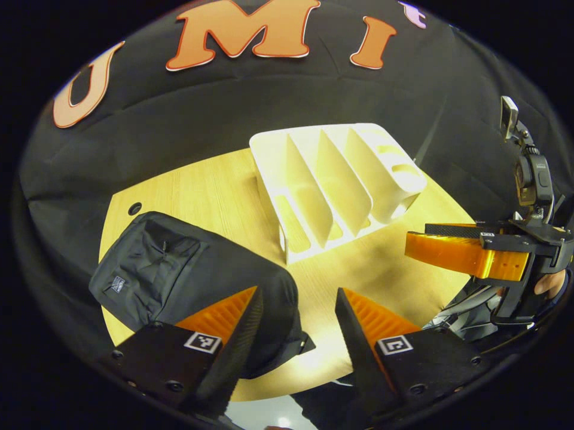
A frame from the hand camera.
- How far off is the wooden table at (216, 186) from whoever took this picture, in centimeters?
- around 51.6 centimeters
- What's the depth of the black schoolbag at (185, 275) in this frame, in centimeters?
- around 30.8 centimeters
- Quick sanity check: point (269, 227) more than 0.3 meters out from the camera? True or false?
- true
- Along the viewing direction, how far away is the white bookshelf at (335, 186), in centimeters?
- around 41.8 centimeters
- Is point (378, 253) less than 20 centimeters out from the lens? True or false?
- false
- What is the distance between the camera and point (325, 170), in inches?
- around 17.2 inches
